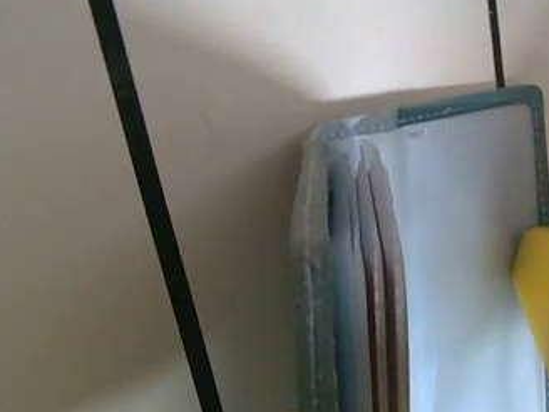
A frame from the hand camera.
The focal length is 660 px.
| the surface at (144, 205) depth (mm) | 112 |
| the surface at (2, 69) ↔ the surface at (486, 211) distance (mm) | 111 |
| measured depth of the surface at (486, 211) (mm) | 159 |
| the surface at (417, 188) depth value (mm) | 144 |
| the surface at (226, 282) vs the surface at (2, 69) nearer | surface at (2, 69) |
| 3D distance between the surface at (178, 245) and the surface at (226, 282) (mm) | 12 |
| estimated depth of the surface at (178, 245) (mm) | 116 |
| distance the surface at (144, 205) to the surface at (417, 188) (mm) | 62 |
